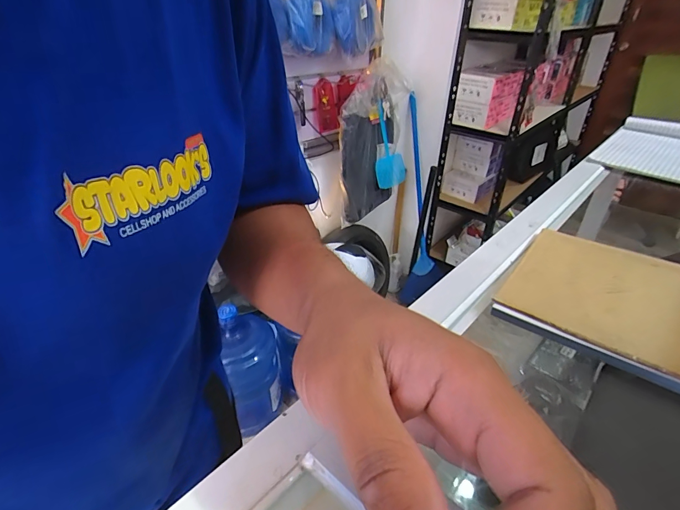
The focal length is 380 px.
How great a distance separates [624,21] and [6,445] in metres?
2.118

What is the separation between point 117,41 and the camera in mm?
165

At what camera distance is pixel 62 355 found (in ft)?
0.583

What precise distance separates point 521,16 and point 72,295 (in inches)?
56.90

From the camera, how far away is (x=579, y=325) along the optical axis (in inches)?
9.39

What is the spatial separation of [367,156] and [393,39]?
0.401 m

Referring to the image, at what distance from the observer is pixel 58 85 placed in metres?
0.144

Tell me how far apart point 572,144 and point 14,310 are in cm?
239.9

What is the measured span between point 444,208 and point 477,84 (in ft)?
1.943

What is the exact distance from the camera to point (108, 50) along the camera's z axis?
0.162 m

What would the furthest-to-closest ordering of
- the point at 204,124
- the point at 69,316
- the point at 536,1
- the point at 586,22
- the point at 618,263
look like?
the point at 586,22 → the point at 536,1 → the point at 618,263 → the point at 204,124 → the point at 69,316

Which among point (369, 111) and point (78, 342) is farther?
point (369, 111)

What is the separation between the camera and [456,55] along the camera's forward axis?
1.294m

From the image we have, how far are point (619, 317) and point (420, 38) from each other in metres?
1.286

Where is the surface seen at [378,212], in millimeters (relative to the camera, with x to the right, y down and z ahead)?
(184, -205, 1807)

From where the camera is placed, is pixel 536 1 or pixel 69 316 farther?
pixel 536 1

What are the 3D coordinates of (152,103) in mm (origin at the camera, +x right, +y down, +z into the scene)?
(-90, -73, 182)

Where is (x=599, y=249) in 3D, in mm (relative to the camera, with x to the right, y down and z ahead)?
(211, -4, 308)

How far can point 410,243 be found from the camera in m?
1.781

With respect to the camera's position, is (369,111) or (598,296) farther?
(369,111)

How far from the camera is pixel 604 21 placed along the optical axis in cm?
145.4

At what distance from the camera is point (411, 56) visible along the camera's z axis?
4.288 ft

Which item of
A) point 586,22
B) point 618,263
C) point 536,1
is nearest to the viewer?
point 618,263
